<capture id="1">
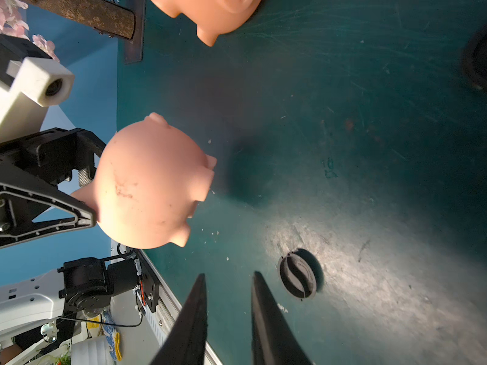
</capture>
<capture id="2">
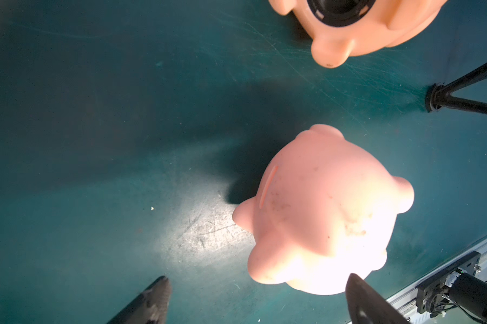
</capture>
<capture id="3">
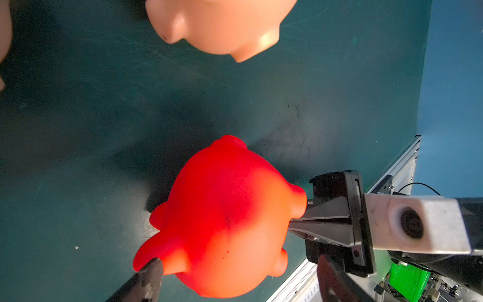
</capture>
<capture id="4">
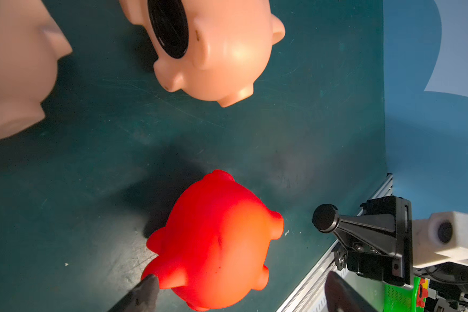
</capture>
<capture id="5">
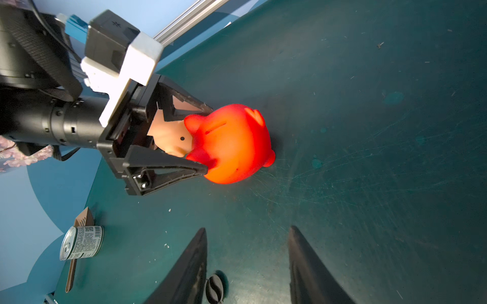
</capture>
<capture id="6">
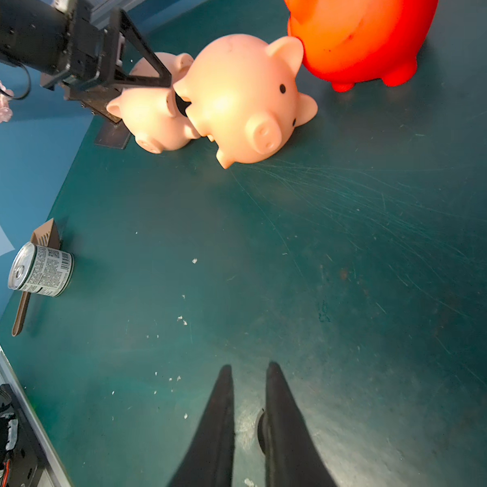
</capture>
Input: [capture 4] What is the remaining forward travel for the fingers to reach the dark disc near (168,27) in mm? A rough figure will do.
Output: 99 millimeters
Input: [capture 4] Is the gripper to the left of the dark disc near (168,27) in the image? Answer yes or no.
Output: No
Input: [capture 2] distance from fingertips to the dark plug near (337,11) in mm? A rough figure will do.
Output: 163 millimeters
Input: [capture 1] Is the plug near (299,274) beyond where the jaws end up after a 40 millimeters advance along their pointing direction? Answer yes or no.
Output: Yes
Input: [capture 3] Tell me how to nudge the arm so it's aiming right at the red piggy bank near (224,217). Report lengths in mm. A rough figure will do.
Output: 9 millimeters left / 9 millimeters up
